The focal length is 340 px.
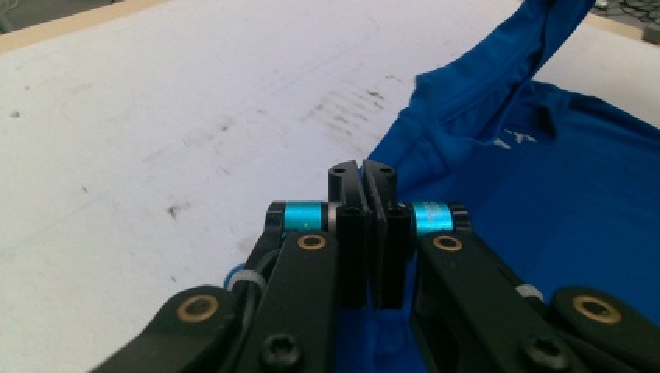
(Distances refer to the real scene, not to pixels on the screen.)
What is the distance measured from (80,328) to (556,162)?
1.008 ft

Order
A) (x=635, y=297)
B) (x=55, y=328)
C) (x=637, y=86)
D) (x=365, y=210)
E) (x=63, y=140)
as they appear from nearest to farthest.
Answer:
(x=365, y=210), (x=55, y=328), (x=635, y=297), (x=63, y=140), (x=637, y=86)

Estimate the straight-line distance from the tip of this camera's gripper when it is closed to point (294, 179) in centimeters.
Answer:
11.4

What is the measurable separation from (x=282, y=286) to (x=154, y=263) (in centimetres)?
14.6

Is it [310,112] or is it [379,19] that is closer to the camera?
[310,112]

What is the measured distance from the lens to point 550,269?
191 millimetres

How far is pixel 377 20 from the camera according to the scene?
14.72 inches

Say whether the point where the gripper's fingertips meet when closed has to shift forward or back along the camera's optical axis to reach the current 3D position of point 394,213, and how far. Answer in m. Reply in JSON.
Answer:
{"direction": "back", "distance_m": 0.026}

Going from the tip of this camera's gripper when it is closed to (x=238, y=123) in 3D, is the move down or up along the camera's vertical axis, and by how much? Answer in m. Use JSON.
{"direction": "up", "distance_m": 0.049}

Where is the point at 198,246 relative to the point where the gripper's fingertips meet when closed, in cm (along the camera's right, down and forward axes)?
(-8.2, 3.1, 7.4)

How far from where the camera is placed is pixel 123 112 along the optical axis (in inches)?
9.84

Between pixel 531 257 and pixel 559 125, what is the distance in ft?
0.450

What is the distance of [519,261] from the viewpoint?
19.3 centimetres

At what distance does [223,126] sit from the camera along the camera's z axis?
248mm

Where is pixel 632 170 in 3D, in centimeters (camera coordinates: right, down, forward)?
(22.1, -1.2, 24.5)

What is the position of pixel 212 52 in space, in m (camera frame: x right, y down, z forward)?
(-0.109, -0.124, 0.311)

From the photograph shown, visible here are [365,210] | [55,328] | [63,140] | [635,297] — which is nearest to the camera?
[365,210]

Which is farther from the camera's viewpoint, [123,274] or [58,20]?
[58,20]

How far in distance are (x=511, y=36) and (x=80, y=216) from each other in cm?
27.8

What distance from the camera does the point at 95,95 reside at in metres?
0.261

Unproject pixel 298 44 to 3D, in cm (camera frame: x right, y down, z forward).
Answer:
(-3.1, -13.9, 32.9)

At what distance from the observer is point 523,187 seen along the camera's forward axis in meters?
0.229

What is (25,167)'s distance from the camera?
212mm

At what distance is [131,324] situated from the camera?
0.518ft

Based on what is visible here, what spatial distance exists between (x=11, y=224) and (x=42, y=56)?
0.182 meters

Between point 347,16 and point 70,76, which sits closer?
point 70,76

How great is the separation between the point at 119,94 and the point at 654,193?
15.69 inches
